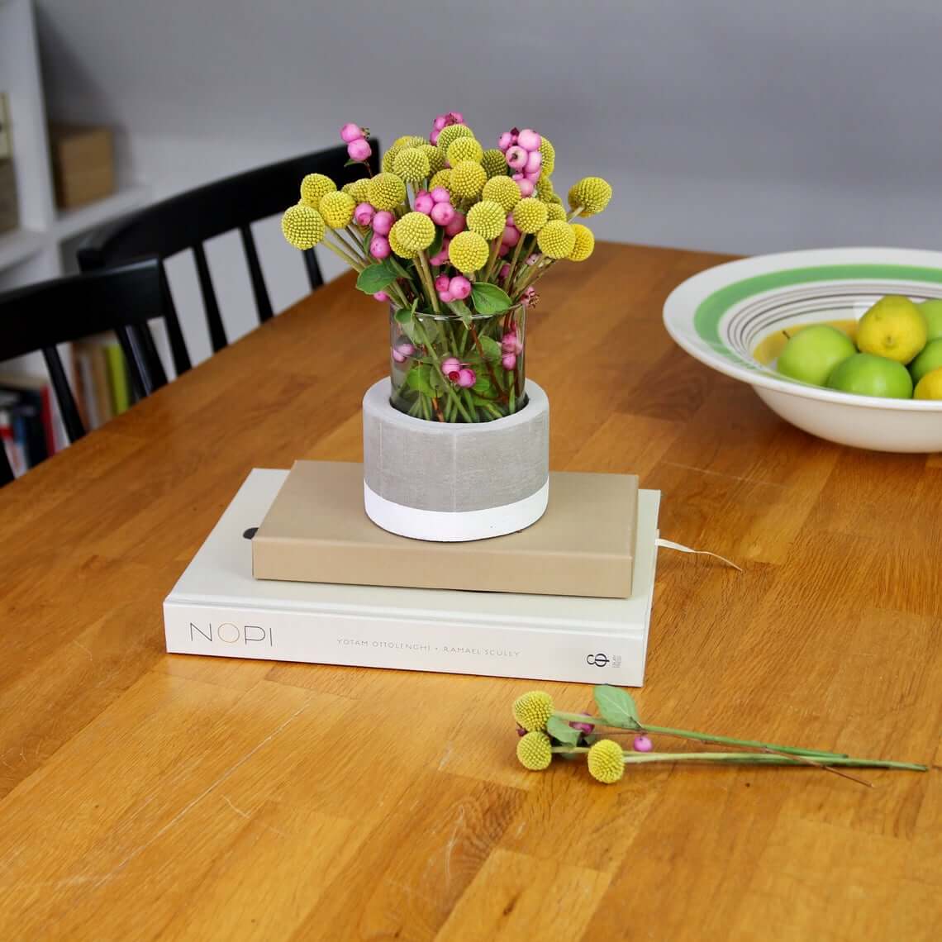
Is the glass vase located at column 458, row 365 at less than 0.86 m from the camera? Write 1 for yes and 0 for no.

0

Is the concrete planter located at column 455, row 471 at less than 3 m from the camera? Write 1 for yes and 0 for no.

1

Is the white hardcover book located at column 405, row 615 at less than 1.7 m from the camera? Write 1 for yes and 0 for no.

1

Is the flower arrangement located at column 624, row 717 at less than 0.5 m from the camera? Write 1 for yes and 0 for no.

0

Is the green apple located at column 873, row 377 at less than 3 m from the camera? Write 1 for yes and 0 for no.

1

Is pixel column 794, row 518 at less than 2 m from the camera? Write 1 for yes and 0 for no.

1

